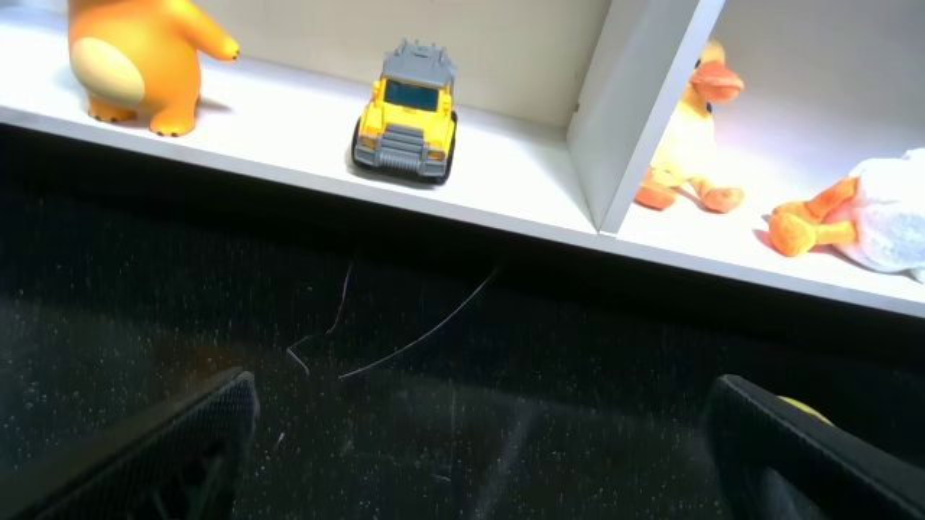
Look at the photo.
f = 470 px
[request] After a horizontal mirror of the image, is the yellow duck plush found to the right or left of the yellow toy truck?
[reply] Left.
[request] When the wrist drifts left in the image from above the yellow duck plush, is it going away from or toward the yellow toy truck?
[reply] Toward.
